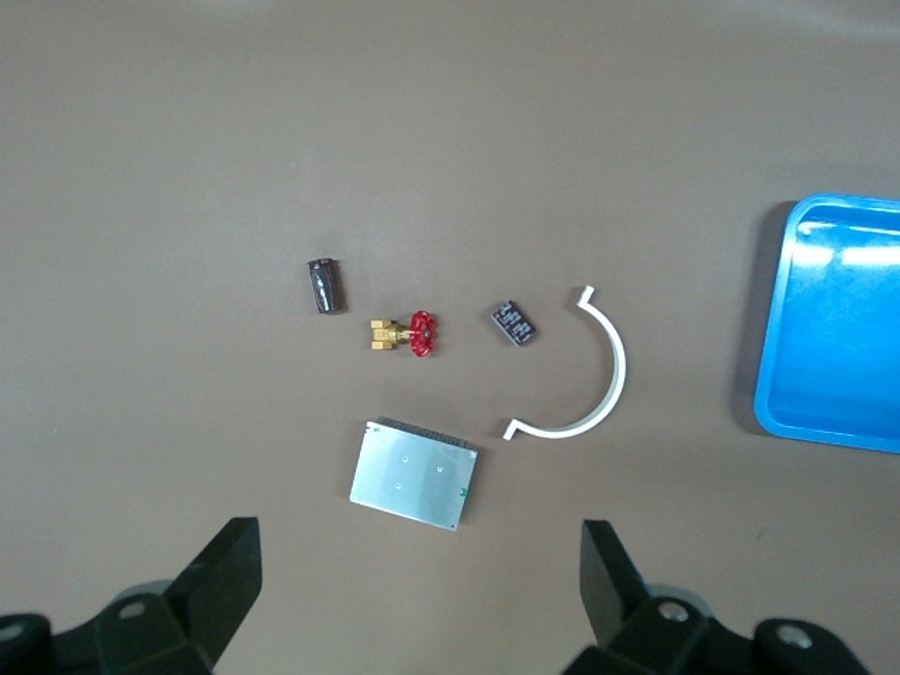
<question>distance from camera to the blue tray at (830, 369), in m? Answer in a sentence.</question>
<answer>Measured from the camera, the blue tray at (830, 369) is 0.608 metres away.</answer>
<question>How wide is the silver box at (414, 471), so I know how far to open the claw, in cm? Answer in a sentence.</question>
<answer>Side to side, the width of the silver box at (414, 471) is about 12.7 centimetres.</answer>
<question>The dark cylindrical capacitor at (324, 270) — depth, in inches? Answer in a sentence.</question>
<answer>The dark cylindrical capacitor at (324, 270) is at a depth of 24.7 inches.</answer>
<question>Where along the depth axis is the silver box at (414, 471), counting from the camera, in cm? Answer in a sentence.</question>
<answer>The silver box at (414, 471) is at a depth of 62.3 centimetres.</answer>
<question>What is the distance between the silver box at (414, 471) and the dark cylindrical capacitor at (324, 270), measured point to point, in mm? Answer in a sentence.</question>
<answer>The vector from the silver box at (414, 471) to the dark cylindrical capacitor at (324, 270) has a length of 252 millimetres.</answer>
